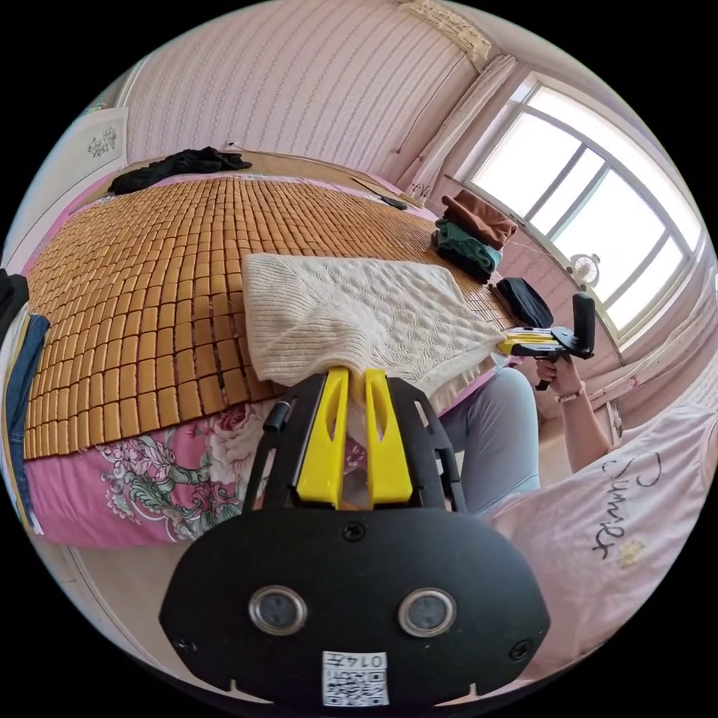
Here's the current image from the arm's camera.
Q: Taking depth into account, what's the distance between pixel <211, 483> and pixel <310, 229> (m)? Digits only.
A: 0.594
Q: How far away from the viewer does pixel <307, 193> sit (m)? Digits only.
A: 0.676
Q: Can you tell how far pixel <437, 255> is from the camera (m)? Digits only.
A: 0.798
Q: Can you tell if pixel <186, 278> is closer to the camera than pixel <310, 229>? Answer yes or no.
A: Yes.
